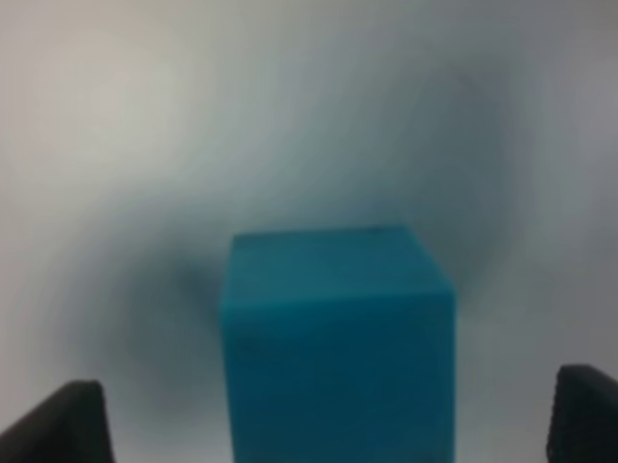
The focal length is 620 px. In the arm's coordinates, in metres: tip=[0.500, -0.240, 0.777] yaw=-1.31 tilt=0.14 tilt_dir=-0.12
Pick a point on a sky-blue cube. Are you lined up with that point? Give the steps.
Sky-blue cube: pixel (338, 359)
Going straight down, the gripper lands at: (322, 409)
Gap right in the image: about 0.002 m
Gap up in the image: about 0.015 m
Image right, in the arm's axes = (cos(yaw), sin(yaw)) = (cos(-1.31), sin(-1.31)) = (0.258, -0.966)
Image up, in the arm's axes = (-sin(yaw), cos(yaw)) = (0.966, 0.258)
Move = gap right * image right + gap up * image up = 0.002 * (0.258, -0.966) + 0.015 * (0.966, 0.258) = (0.015, 0.002) m
New position = tip + move = (0.500, -0.240) + (0.015, 0.002) = (0.515, -0.238) m
Distance to move = sqrt(0.015^2 + 0.002^2) = 0.015 m
Lined up (within 0.02 m)? 0.015 < 0.02, so yes
